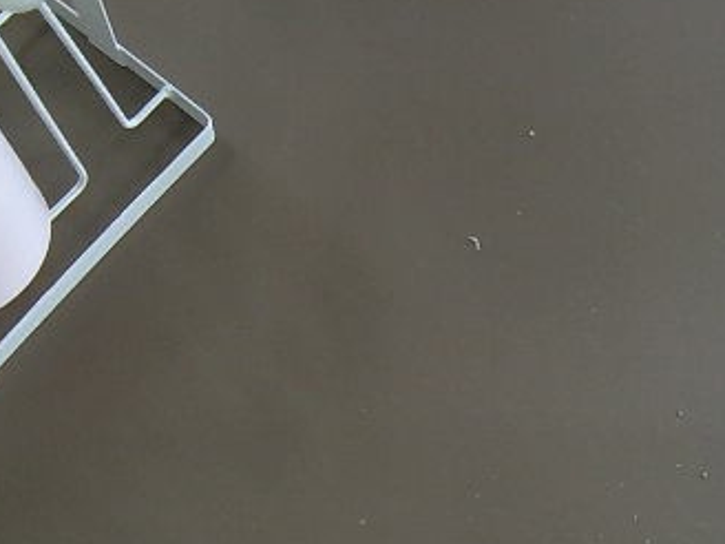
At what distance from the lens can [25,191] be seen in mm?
366

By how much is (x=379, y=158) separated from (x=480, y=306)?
0.085 m

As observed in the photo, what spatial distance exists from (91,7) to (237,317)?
14.3 cm

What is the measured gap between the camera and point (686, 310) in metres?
0.475

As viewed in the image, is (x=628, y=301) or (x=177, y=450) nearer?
(x=177, y=450)

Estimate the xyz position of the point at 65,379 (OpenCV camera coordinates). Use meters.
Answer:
(-0.126, 0.046, 0.450)

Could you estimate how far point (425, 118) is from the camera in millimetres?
500

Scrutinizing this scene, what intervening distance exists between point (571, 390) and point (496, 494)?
0.060 metres

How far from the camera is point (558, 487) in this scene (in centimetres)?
44.4

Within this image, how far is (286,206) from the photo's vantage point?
0.482 meters

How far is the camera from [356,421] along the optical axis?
450 mm

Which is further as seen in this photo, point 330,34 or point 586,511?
point 330,34

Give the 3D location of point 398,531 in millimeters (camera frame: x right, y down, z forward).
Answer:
(15, 112, 435)

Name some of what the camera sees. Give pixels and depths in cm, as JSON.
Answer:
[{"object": "cup rack", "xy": [36, 315], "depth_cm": 44.9}]

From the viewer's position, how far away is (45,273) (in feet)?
1.518

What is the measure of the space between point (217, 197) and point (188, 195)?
1.3cm

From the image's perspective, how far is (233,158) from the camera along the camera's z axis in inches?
19.20

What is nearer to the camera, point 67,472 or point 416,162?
point 67,472
